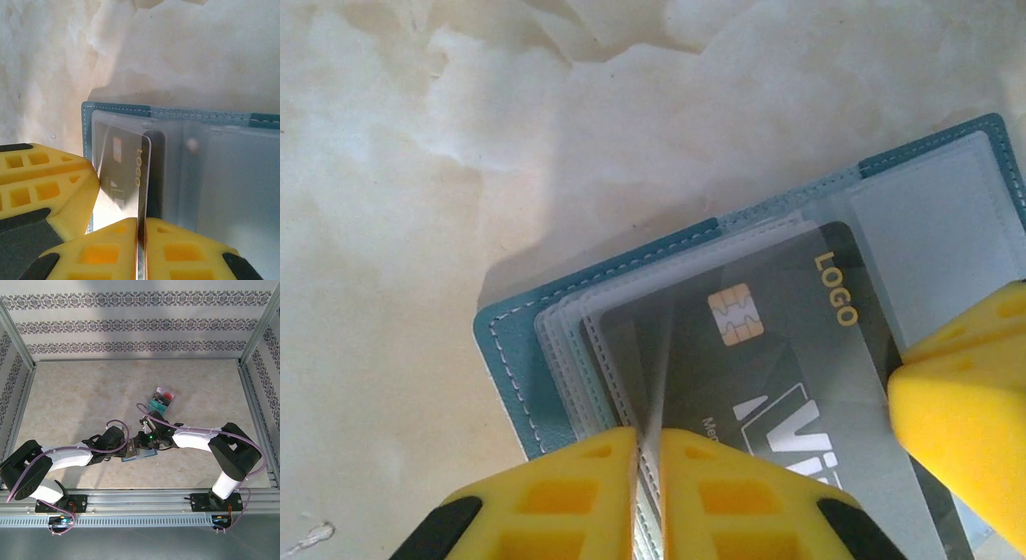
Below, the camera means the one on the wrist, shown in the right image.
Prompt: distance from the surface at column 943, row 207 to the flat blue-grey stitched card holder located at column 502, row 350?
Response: 12.4 cm

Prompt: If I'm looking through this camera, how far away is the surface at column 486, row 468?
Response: 9.4 cm

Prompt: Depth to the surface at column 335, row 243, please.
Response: 8.9 cm

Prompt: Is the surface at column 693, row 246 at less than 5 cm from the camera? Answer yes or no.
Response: No

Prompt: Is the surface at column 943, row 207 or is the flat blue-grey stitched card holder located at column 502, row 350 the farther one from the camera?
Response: The surface at column 943, row 207

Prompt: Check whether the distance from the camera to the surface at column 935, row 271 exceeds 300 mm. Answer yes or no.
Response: No

